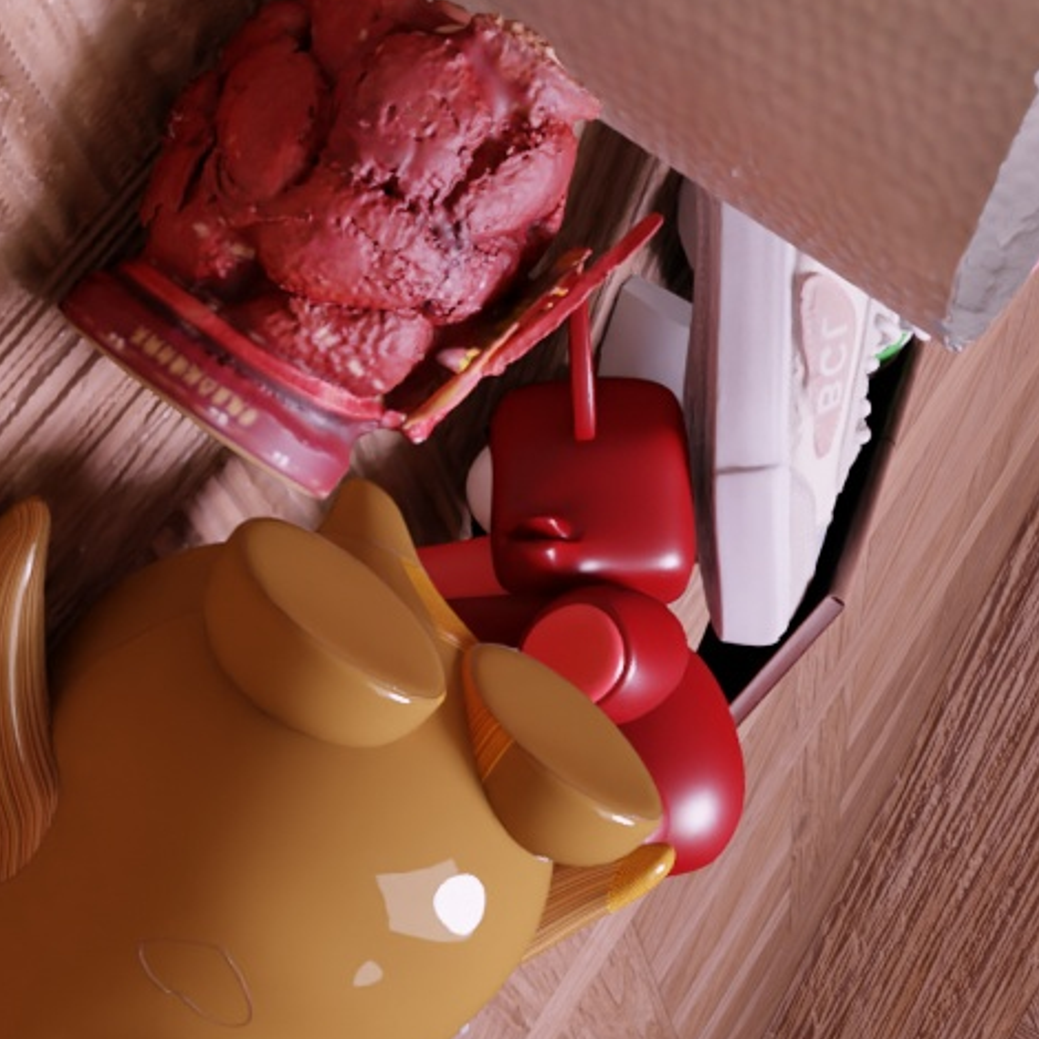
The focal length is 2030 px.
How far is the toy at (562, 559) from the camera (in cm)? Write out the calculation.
Edges: (577, 312), (691, 871)
Real size: about 19.0 cm
Apparent size = sqrt((691 - 577)^2 + (871 - 312)^2) = 571 px
Distance from the camera = focal length * real size / apparent size = 2030 * 19.0 / 571 = 67.5 cm
